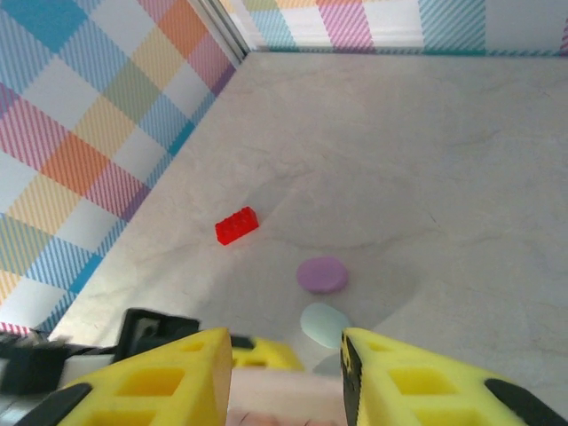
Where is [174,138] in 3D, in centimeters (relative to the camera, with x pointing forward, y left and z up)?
(77.0, 23.3, 16.7)

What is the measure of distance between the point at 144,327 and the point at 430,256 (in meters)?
0.319

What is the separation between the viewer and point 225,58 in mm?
807

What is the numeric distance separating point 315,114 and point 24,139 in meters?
0.481

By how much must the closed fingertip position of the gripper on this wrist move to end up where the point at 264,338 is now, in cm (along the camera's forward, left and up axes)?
(34.2, 2.0, -12.0)

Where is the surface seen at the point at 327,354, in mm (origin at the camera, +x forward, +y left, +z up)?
(390, -54, -157)

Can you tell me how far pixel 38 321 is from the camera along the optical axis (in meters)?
0.668

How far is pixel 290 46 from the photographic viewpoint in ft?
2.351

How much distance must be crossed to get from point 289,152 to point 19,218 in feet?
1.563

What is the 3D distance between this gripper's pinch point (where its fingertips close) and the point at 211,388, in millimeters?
28

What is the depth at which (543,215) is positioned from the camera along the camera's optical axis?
35.7 centimetres

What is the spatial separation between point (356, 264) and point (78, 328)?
497 mm

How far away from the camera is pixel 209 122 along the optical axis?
718mm

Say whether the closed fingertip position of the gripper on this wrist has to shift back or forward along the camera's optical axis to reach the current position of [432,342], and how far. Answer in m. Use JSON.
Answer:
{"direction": "forward", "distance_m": 0.256}

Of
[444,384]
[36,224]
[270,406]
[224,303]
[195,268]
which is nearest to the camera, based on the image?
[444,384]

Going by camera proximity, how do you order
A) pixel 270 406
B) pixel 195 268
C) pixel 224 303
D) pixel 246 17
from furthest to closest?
pixel 246 17
pixel 195 268
pixel 224 303
pixel 270 406

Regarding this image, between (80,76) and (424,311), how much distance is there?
64.7 centimetres

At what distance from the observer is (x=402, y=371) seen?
69 millimetres

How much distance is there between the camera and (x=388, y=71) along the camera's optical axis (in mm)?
554

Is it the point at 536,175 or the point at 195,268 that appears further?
the point at 195,268

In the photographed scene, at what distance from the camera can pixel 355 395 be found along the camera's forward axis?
0.247ft

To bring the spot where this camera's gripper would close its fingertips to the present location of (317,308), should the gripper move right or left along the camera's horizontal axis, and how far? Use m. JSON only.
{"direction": "right", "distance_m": 0.041}

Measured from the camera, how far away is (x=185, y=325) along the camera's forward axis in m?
0.182

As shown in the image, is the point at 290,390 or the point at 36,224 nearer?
the point at 290,390

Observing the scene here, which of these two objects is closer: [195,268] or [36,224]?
[195,268]

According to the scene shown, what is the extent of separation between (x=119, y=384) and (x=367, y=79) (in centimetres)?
58.8

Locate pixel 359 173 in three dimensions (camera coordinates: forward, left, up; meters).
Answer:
(0.486, -0.111, 0.057)
